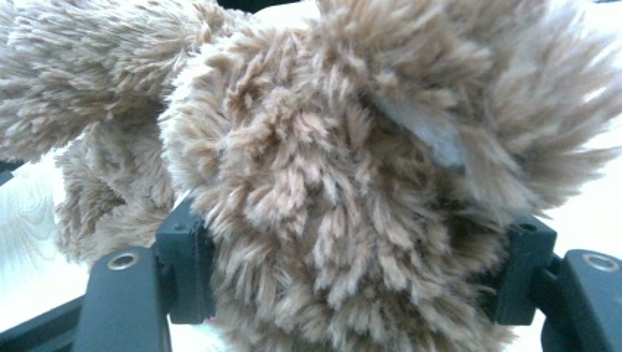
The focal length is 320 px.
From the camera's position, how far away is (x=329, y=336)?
6.9 centimetres

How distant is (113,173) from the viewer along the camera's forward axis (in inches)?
6.11

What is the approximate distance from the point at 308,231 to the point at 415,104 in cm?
3.3

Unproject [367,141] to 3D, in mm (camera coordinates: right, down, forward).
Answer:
(12, -7, 67)

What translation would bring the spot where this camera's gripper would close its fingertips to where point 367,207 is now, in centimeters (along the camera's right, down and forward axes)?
(0.3, 0.0, -4.6)

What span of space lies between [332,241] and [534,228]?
0.045 metres

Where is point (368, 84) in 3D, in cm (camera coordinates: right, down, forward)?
(1.2, -1.8, 6.3)

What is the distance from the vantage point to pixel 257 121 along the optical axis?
0.227ft

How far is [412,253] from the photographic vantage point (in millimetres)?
66

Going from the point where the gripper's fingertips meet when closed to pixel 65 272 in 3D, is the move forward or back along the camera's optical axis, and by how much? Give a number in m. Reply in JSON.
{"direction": "forward", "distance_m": 0.119}

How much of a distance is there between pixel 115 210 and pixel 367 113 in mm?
150

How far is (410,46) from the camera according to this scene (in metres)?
0.060

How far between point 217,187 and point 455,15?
0.059 metres

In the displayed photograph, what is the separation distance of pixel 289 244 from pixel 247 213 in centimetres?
1.1

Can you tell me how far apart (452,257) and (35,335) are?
0.275 ft

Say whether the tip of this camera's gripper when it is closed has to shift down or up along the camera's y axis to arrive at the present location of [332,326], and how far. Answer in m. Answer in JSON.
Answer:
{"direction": "down", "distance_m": 0.026}

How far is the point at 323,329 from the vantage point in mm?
69

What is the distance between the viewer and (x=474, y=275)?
0.071 meters

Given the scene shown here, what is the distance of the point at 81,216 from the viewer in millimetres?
167

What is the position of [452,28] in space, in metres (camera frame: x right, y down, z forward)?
(0.026, -0.027, 0.058)

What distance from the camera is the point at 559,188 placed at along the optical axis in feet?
0.204

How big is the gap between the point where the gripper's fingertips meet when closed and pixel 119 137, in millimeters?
112
